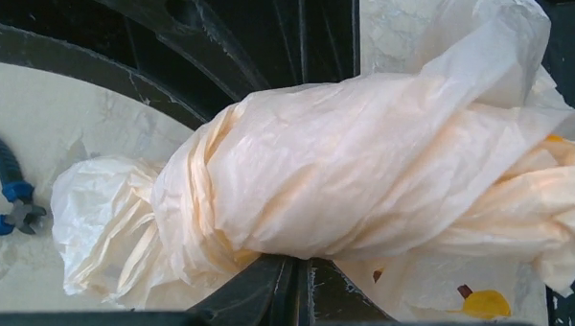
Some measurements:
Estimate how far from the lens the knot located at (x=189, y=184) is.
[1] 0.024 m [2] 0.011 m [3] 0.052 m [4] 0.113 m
4
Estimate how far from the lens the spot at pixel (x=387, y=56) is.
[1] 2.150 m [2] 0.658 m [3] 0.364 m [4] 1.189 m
3
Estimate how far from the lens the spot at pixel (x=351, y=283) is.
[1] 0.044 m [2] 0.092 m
2
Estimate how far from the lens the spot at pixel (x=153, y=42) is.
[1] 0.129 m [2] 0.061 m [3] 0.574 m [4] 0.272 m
1
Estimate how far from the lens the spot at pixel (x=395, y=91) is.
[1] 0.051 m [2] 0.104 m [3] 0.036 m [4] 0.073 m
2
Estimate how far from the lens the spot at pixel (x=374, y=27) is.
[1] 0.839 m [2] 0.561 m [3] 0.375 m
3
